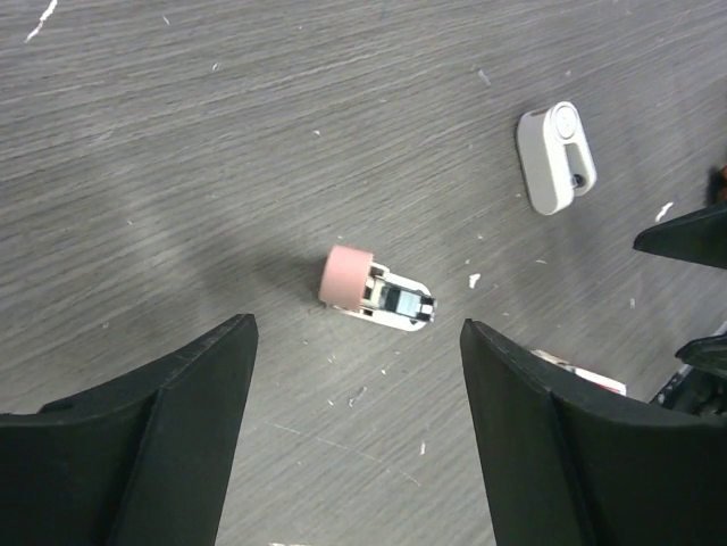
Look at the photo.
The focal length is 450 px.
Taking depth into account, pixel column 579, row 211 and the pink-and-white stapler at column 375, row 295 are 200 mm apart.
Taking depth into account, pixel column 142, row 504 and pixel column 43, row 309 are 131 mm apart.
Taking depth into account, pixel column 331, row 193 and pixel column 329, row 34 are 79 mm apart.
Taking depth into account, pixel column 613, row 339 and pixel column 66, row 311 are 373 mm apart.
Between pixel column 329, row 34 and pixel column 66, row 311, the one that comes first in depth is pixel column 66, row 311.
